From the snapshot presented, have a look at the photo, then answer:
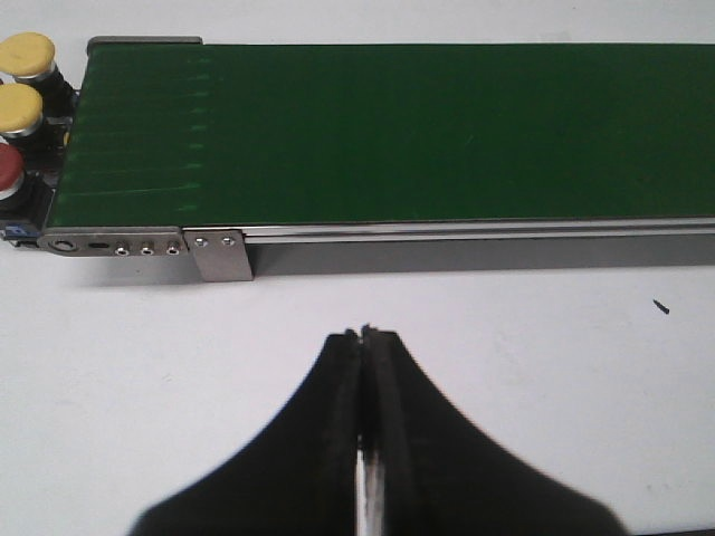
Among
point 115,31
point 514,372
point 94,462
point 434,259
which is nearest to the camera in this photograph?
point 94,462

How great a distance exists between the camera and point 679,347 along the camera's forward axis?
0.369 metres

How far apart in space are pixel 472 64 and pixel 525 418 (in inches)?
9.49

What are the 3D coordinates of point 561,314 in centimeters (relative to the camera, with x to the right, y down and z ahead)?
(13.9, 4.9, 37.8)

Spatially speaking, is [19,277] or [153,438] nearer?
[153,438]

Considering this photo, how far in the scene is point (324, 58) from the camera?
386 millimetres

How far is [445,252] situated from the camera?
1.301 ft

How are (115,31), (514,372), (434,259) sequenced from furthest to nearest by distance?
(115,31)
(434,259)
(514,372)

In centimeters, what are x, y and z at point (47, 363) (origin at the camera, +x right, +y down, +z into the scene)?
(-19.4, 7.5, 34.5)

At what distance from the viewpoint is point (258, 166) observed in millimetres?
341

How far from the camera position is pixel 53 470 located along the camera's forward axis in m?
0.316

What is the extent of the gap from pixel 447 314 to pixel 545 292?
0.240ft

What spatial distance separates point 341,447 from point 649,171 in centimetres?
34.0

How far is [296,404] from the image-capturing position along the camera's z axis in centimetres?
8.9

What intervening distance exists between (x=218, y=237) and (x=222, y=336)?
74mm

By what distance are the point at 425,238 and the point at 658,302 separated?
18.0 centimetres

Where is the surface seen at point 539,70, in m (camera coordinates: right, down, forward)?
(0.127, -0.121, 0.388)

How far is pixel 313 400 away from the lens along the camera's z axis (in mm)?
91

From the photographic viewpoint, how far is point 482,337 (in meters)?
0.367

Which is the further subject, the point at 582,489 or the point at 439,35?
the point at 439,35

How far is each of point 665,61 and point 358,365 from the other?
1.280ft

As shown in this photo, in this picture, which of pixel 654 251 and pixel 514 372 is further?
pixel 654 251

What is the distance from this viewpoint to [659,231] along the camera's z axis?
0.349 m
